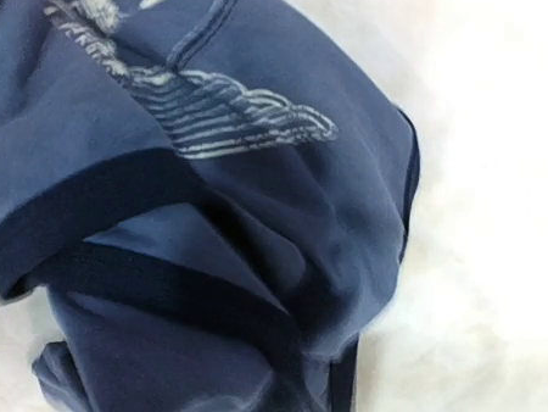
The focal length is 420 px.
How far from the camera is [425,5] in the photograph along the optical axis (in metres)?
0.161

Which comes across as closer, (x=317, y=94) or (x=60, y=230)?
(x=60, y=230)

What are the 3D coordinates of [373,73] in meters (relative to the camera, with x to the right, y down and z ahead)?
(0.042, -0.056, 0.167)

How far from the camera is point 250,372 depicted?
4.42 inches

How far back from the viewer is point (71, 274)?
10.4 centimetres

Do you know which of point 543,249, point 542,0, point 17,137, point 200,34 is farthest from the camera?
point 543,249

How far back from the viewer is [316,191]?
13.6 centimetres

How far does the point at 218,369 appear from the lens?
10.9 centimetres

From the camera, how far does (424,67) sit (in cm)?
16.8

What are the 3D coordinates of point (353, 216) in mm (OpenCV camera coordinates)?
(27, 3, 141)

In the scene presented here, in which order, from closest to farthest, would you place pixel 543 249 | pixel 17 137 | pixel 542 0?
pixel 17 137, pixel 542 0, pixel 543 249

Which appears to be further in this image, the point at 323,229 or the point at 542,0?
the point at 542,0

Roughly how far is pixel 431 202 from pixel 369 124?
62mm

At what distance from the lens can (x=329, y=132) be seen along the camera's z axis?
0.447ft

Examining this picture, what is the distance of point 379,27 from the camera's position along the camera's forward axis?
163mm

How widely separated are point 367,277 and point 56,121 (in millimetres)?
113

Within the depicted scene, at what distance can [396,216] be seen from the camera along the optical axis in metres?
0.146

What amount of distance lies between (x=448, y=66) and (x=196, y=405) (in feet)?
0.550

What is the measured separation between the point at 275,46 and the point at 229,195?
5.2 centimetres

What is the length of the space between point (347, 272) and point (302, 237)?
0.072 ft

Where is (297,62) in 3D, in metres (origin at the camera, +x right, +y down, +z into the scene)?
(0.008, -0.048, 0.134)

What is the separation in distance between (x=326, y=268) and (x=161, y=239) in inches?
2.24

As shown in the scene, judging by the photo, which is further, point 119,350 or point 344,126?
point 344,126
